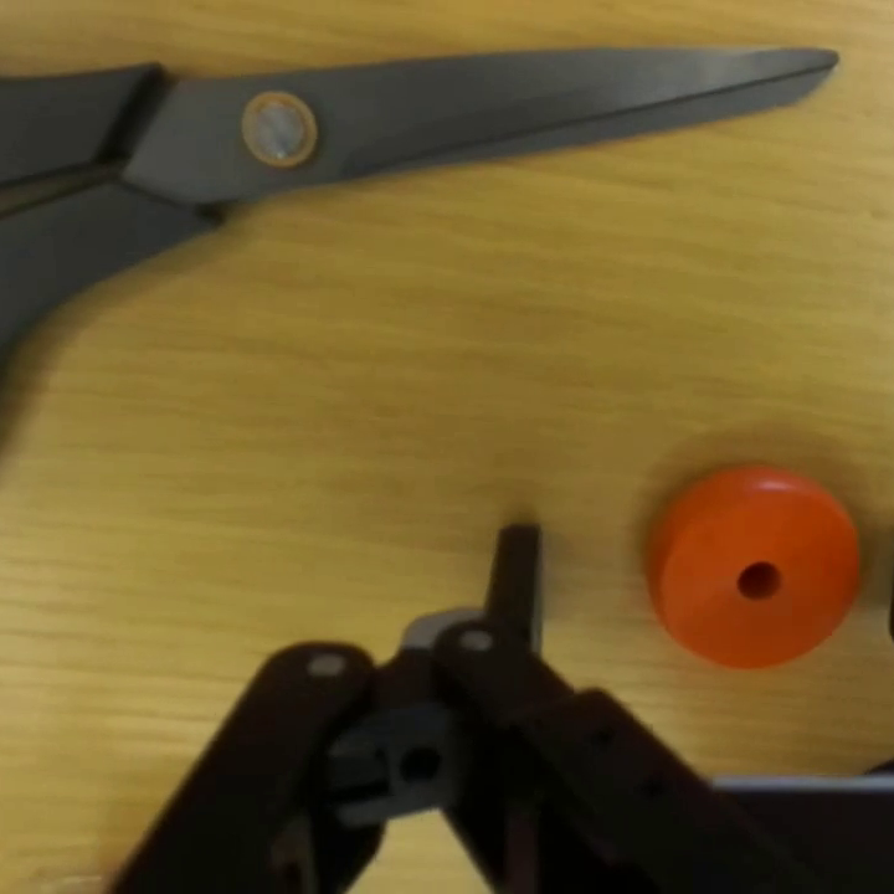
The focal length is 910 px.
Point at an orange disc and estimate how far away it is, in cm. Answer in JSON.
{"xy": [755, 563], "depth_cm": 15.7}
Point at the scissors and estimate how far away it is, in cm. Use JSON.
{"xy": [181, 147], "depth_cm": 12.8}
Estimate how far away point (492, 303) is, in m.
0.15
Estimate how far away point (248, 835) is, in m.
0.09
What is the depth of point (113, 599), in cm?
16.1
